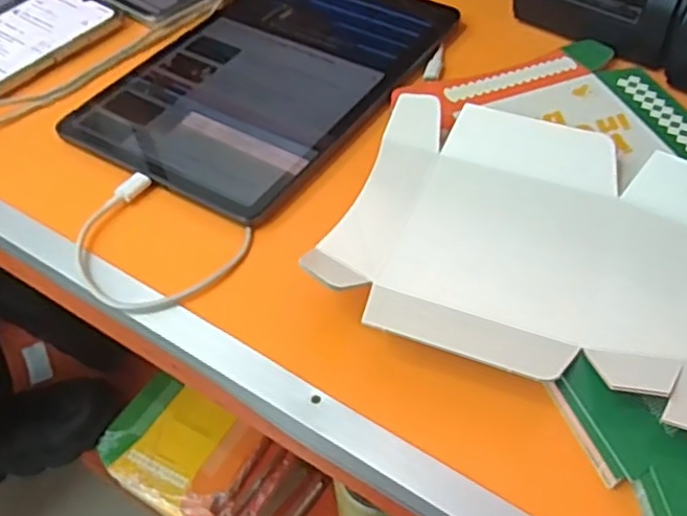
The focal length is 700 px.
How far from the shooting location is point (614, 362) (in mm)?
317

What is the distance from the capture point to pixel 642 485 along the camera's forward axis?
0.287 metres

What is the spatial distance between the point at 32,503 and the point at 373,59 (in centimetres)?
109.0

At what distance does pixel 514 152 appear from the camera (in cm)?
41.5

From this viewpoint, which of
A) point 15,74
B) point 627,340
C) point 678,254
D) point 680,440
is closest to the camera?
point 680,440

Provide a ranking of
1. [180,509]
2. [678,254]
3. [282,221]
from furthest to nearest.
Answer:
[180,509] → [282,221] → [678,254]

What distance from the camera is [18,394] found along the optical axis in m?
1.028

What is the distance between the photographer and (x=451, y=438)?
1.140 ft

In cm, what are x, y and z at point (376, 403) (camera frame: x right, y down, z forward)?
(1.8, 7.4, 35.9)

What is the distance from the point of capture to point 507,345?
1.088ft

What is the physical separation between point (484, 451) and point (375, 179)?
0.161m

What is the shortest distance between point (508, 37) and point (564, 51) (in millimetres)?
50

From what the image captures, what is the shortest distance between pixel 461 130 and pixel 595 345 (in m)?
0.161

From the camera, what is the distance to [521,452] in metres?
0.335

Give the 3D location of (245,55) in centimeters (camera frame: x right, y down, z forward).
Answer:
(-6.8, -14.3, 50.5)

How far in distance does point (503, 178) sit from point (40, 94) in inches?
12.61

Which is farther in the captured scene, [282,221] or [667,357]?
[282,221]

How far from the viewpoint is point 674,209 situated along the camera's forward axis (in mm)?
379

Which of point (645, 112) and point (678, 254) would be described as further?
point (645, 112)

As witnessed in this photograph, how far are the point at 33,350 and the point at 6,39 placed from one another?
769 mm

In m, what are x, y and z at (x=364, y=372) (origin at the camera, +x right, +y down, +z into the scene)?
(0.012, 0.059, 0.362)

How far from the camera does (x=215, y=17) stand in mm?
542

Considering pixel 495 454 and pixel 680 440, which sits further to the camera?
pixel 495 454
